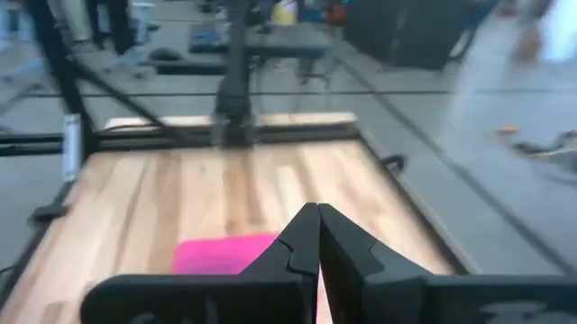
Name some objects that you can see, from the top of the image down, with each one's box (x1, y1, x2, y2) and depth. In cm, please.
yellow object: [272, 1, 296, 25]; 142.8 cm
yellow object: [496, 125, 519, 135]; 305.9 cm
bright pink cloth: [173, 235, 276, 274]; 45.6 cm

